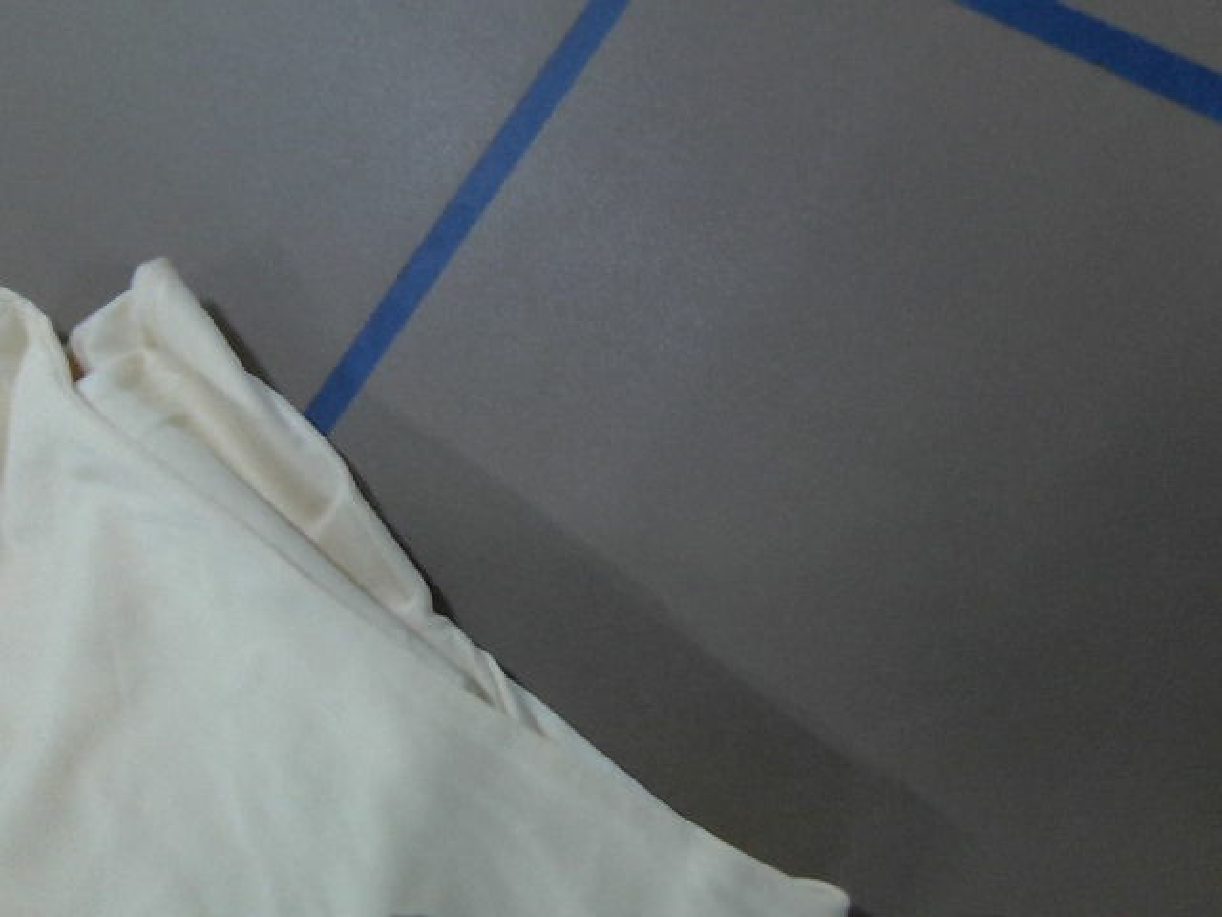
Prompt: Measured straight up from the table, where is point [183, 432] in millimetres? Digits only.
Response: 16

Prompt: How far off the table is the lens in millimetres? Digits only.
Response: 214

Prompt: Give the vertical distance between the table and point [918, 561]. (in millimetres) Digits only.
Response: 0

